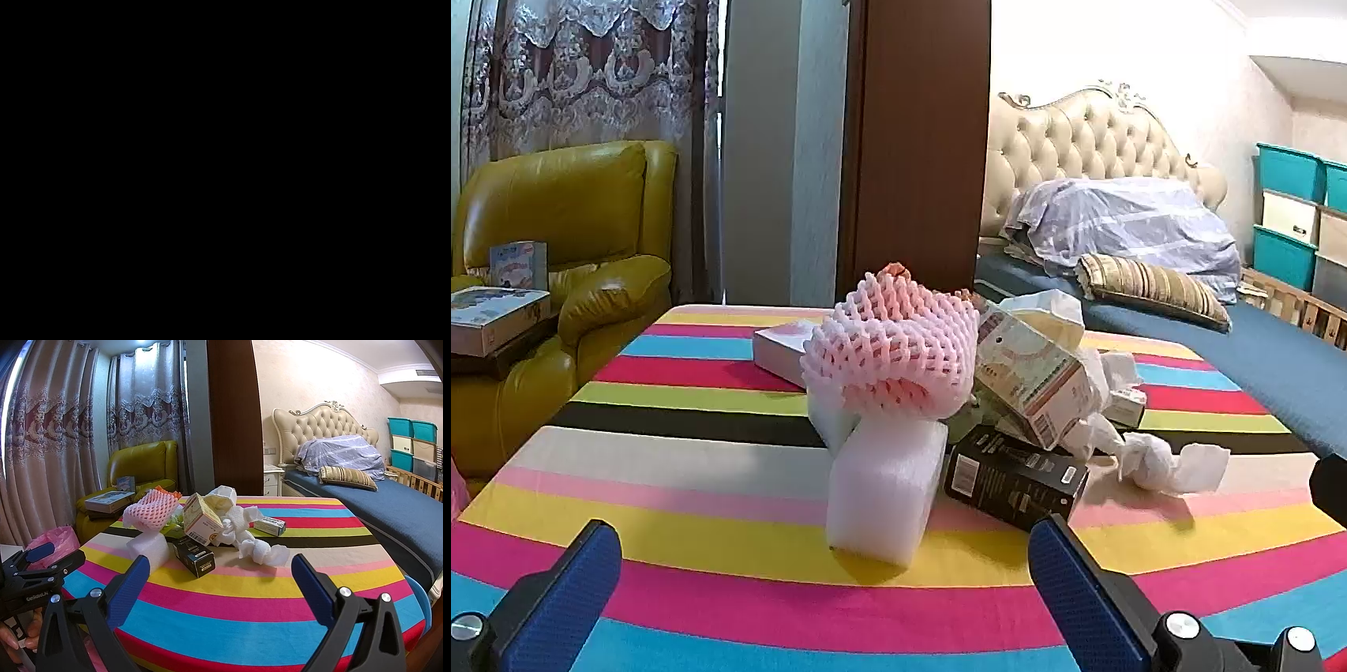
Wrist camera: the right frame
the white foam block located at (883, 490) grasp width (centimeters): 5
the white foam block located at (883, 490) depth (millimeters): 235
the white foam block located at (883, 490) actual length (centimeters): 8
